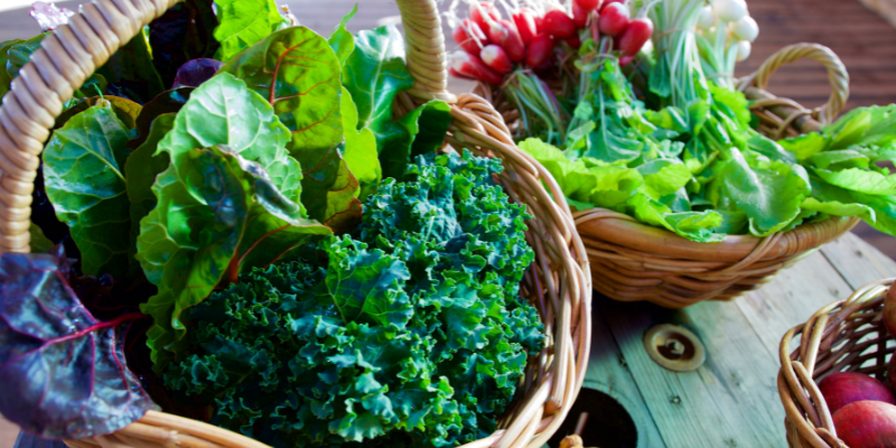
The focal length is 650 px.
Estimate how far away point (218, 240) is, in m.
0.441
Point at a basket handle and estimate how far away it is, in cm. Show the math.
Pixel: (811, 54)
Edges: (766, 59), (848, 91)
Apparent size = √((848 − 766)² + (91 − 59)²) = 88 px
Actual size ≈ 11.1 cm
Distance = focal length × actual size ÷ apparent size = 650 × 11.1 ÷ 88 = 82.0 cm
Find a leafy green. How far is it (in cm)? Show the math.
Pixel: (217, 204)
Edges: (161, 367), (258, 94)
Apparent size = √((258 − 161)² + (367 − 94)²) = 290 px
Actual size ≈ 19.4 cm
Distance = focal length × actual size ÷ apparent size = 650 × 19.4 ÷ 290 = 43.5 cm
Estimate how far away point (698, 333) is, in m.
0.665
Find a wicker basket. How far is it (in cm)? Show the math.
Pixel: (707, 262)
Edges: (596, 289), (848, 94)
Apparent size = √((848 − 596)² + (289 − 94)²) = 319 px
Actual size ≈ 30.5 cm
Distance = focal length × actual size ÷ apparent size = 650 × 30.5 ÷ 319 = 62.1 cm
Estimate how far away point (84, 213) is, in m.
0.454
